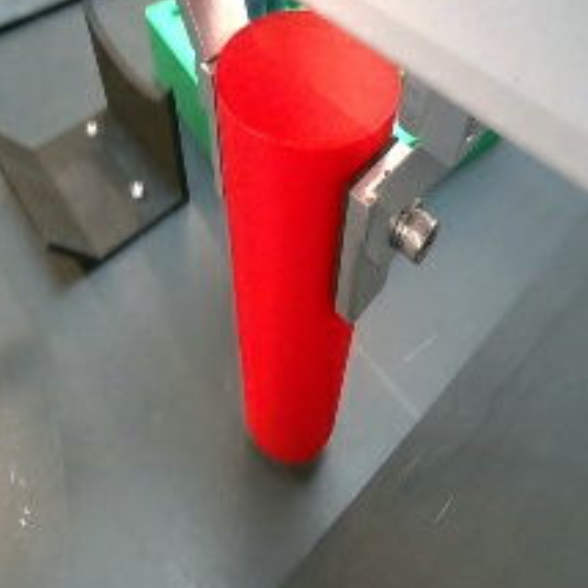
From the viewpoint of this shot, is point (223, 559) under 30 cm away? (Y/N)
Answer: Y
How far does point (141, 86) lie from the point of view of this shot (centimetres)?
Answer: Close to 30.0 cm.
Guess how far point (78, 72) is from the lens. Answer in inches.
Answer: I'd estimate 16.2 in.
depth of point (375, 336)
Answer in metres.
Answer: Estimated at 0.282 m.
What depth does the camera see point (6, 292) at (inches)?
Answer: Roughly 11.2 in.
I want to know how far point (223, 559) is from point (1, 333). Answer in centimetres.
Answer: That's roughly 18.5 cm.
